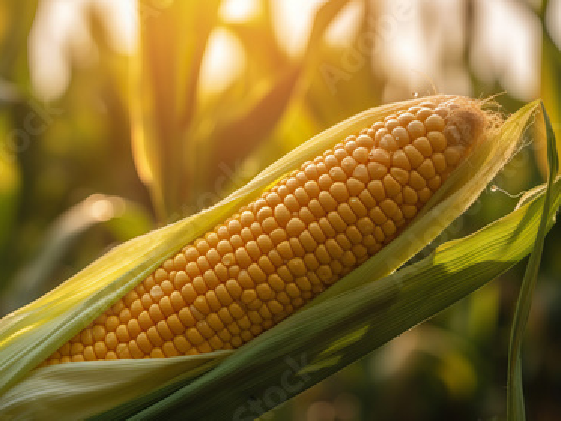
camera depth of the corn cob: 33 cm
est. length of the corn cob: 17 cm
